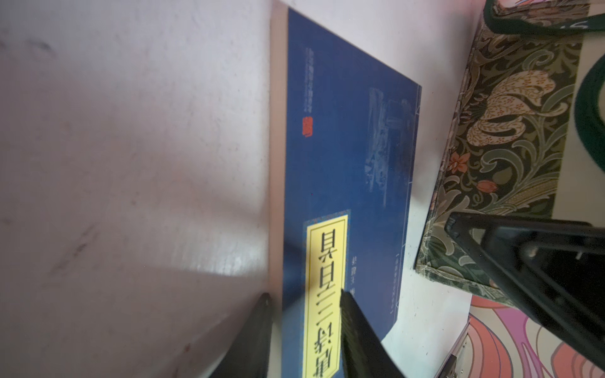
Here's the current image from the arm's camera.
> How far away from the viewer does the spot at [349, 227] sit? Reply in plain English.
12.5 centimeters.
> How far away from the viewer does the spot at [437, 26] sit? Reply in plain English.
18.4 centimeters.
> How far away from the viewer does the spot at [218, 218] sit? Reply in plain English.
7.7 centimeters.
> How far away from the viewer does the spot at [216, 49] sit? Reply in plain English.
6.7 centimeters.
